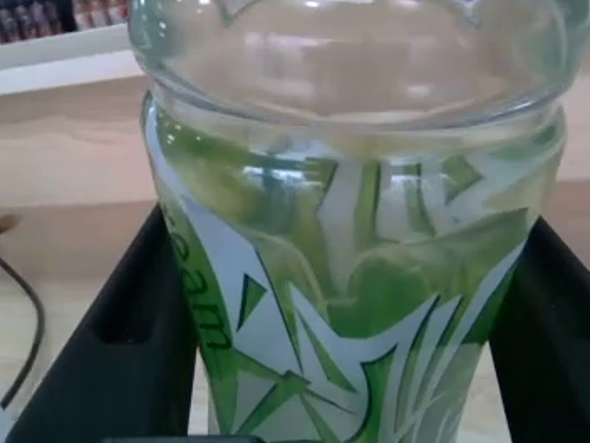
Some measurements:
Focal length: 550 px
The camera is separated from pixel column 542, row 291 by 9.0 centimeters.
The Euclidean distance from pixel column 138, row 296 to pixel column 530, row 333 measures 6.4 centimeters.
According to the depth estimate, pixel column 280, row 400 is 9.3 centimeters from the camera.
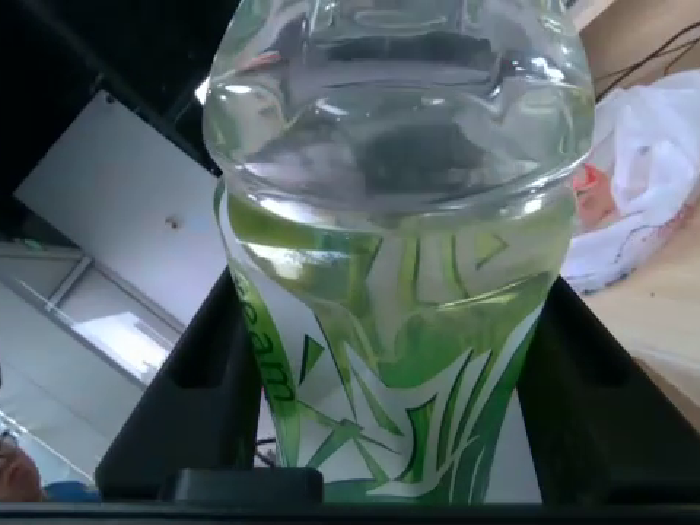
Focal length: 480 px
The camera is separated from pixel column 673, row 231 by 46.6 centimeters.
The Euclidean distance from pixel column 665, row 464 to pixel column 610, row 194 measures 61.3 centimeters.
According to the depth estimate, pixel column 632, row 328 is 44.1 centimeters from the camera.
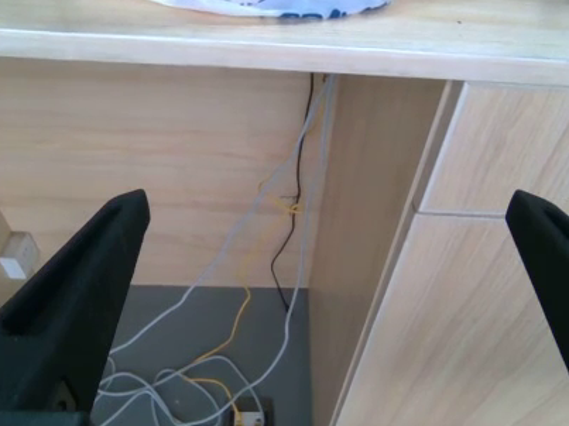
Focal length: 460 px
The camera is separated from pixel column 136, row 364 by 110.4 centimeters.
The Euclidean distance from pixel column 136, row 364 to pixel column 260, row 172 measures 55.5 centimeters.
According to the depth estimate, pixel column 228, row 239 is 112.7 centimeters from the camera.
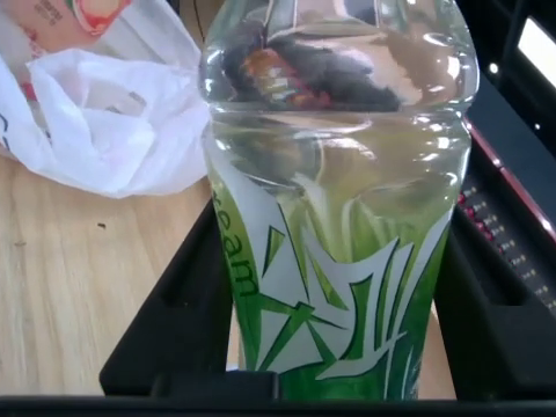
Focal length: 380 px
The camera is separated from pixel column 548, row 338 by 6.9 centimeters.
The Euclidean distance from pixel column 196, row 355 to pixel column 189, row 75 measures 34.9 centimeters.
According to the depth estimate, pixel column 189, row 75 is 37.5 centimeters from the camera.
